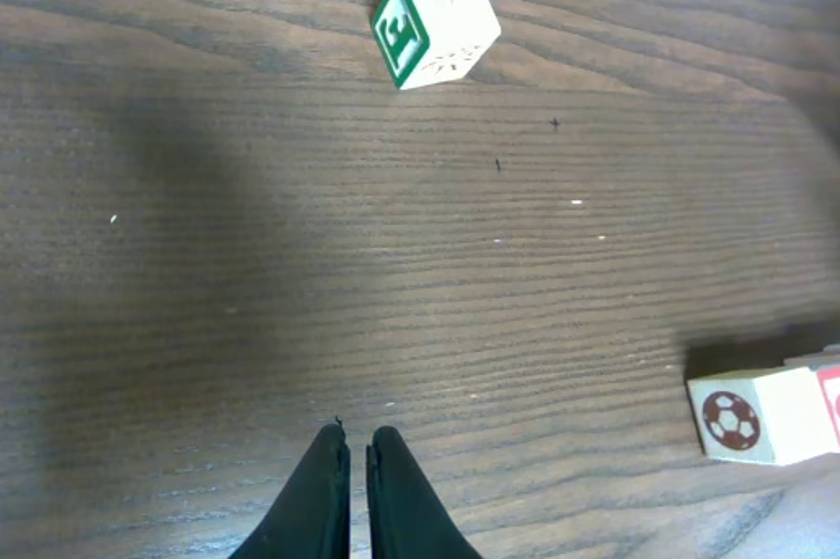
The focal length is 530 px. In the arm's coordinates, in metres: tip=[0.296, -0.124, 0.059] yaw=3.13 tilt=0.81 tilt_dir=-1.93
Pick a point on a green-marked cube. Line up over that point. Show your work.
Green-marked cube: pixel (436, 31)
Spot straight below the gripper: (277, 442)
Gap right in the image ≈ 0.038 m
Gap up in the image ≈ 0.131 m
Image right, in the arm's axes = (cos(yaw), sin(yaw)) = (cos(3.13), sin(3.13)) = (-1.000, 0.012)
Image up, in the arm's axes = (-sin(yaw), cos(yaw)) = (-0.012, -1.000)
Move = gap right · image right + gap up · image up = 0.038 · (-1.000, 0.012) + 0.131 · (-0.012, -1.000) = (-0.040, -0.131) m
Goal = tip + move = (0.296, -0.124) + (-0.040, -0.131) = (0.256, -0.255) m
Length of the move = √((-0.040)² + (-0.131)²) = 0.137 m
Lined up before moving (within 0.02 m)? 0.137 ≥ 0.02, so no
